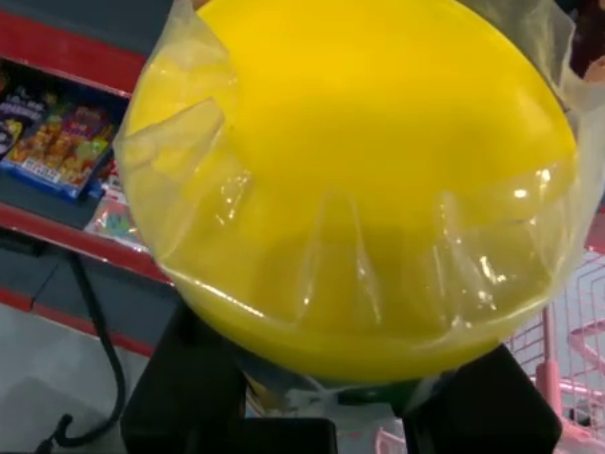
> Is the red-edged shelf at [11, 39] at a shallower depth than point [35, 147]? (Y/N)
Y.
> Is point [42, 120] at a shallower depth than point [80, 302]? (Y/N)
Y.
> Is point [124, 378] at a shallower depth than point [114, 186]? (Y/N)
N.
